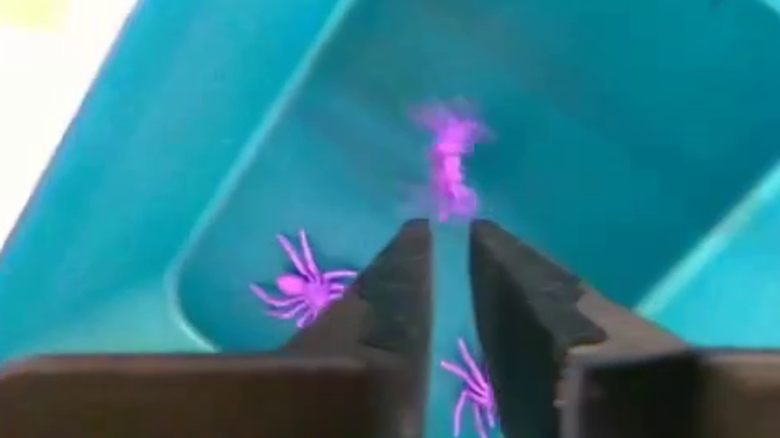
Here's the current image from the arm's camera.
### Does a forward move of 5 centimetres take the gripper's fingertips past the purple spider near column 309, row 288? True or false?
true

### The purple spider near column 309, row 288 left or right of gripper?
left

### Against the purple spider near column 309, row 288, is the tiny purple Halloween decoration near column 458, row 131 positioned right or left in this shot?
right

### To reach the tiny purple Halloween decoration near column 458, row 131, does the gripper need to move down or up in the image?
up

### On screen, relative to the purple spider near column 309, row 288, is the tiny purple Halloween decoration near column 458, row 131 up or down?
up

